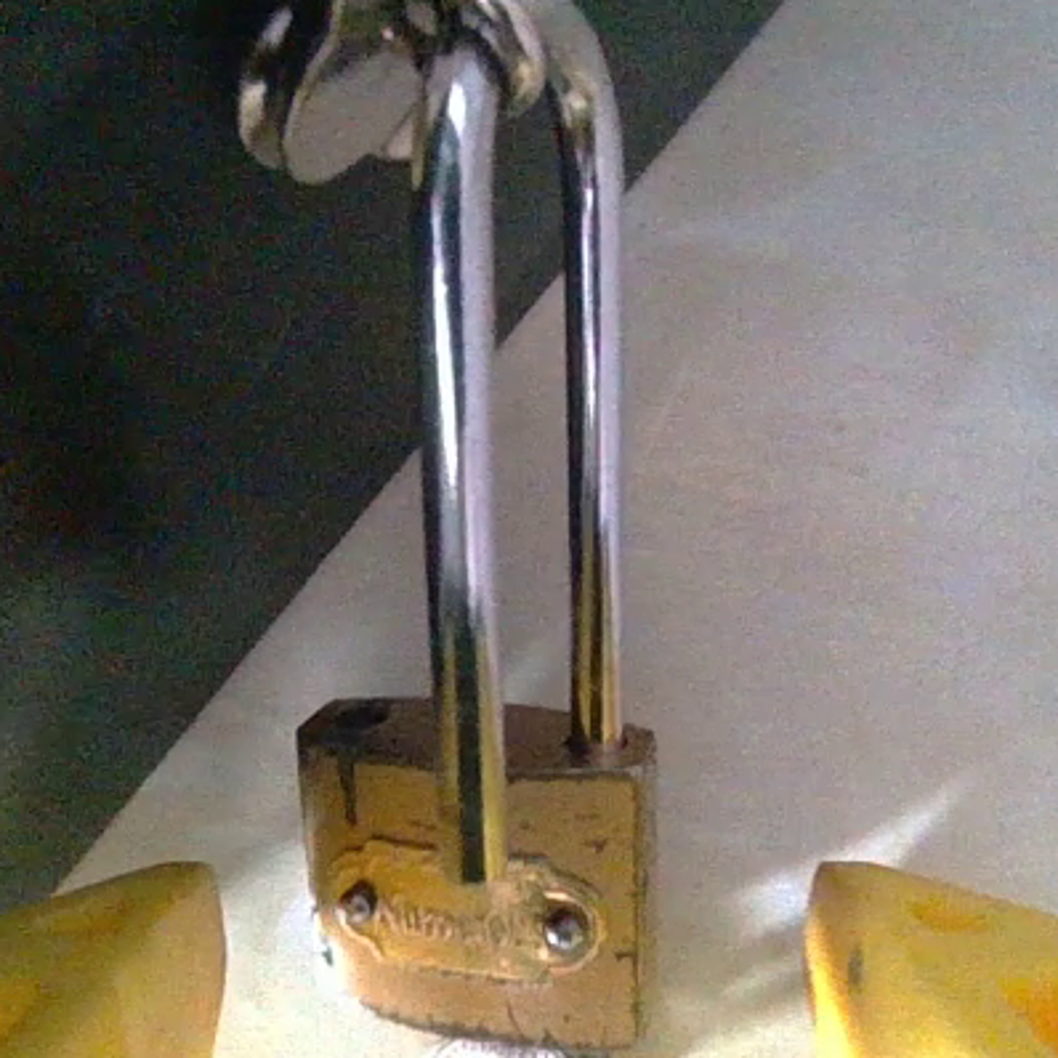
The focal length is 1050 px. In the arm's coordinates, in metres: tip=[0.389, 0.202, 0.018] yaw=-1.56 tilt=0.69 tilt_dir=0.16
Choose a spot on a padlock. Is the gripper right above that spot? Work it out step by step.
Padlock: at (482, 836)
Spot straight below the gripper: (515, 916)
Gap right in the picture ≈ 0.000 m
Gap up in the picture ≈ 0.008 m
Picture right, in the arm's axes = (cos(yaw), sin(yaw)) = (cos(-1.56), sin(-1.56)) = (0.011, -1.000)
Picture up, in the arm's axes = (-sin(yaw), cos(yaw)) = (1.000, 0.011)
Move = gap right × picture right + gap up × picture up = 0.000 × (0.011, -1.000) + 0.008 × (1.000, 0.011) = (0.008, 0.000) m
Target = tip + move = (0.389, 0.202) + (0.008, 0.000) = (0.397, 0.202) m
Length of the move = √(0.008² + 0.000²) = 0.008 m
Lined up (within 0.02 m)? 0.008 < 0.02, so yes
